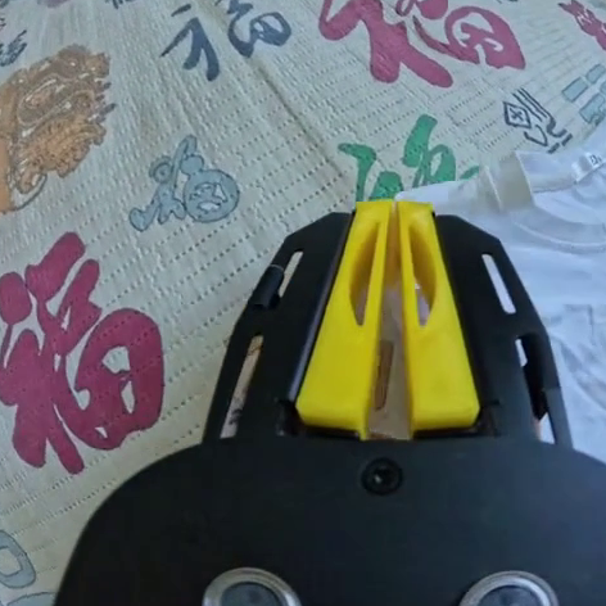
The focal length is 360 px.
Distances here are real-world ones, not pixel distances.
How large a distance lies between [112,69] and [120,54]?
0.02 metres

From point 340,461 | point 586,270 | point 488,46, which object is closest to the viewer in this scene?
point 340,461

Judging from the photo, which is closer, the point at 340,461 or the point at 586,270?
the point at 340,461

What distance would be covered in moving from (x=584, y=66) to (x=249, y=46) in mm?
352

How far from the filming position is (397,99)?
8.74 inches

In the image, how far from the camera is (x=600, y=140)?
0.21 meters

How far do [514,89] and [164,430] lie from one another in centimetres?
34.8

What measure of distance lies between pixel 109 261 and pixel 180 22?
0.711ft

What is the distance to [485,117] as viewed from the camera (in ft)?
0.72

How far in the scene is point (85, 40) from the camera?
0.817ft

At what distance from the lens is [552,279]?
0.19 metres

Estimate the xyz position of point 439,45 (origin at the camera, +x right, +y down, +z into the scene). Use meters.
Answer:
(0.112, -0.219, 0.238)

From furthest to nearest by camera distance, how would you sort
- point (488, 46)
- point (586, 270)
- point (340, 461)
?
point (488, 46) > point (586, 270) > point (340, 461)

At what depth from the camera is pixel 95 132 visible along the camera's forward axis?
0.22 m

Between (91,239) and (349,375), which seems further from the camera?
(91,239)

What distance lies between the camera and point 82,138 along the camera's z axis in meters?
0.22

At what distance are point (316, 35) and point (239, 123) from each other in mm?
111

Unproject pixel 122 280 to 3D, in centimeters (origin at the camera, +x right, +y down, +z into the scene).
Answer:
(-10.4, -0.7, 20.2)

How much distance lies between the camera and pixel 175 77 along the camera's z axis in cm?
23.2

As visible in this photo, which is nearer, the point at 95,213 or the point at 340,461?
the point at 340,461

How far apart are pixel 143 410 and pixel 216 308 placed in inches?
2.69

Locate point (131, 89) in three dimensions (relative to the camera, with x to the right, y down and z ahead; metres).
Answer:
(-0.141, -0.148, 0.231)

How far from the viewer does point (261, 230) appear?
0.675 ft
